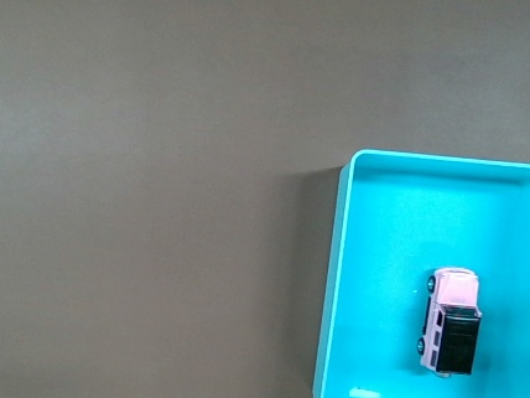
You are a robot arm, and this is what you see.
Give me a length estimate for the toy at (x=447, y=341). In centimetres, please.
Probably 12.6cm.

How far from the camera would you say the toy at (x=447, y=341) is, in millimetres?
Looks like 542mm.

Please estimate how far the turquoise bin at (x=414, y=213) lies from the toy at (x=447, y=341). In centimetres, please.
Around 15.2cm, point to point.

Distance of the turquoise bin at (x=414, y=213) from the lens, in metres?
I'd estimate 0.567m.

